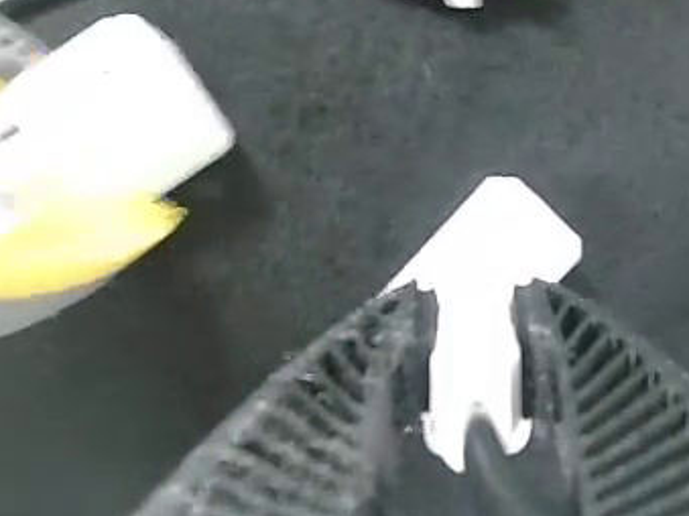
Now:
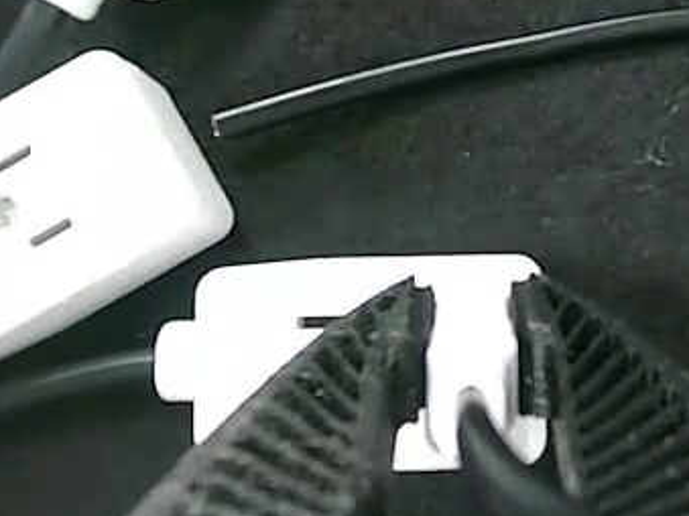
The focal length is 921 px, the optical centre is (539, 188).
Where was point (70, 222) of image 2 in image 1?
out of view
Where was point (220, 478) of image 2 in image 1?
on the gripper
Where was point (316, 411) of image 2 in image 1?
on the gripper
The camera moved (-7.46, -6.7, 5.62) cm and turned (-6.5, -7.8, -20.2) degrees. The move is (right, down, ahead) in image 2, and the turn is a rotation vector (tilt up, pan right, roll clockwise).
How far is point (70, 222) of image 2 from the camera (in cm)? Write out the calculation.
In image 1: out of view, so can't triangulate
Estimated depth ≈ 12.8 cm
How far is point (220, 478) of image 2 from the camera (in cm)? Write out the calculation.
In image 1: it moves with the camera, so can't triangulate
Estimated depth ≈ 9.2 cm
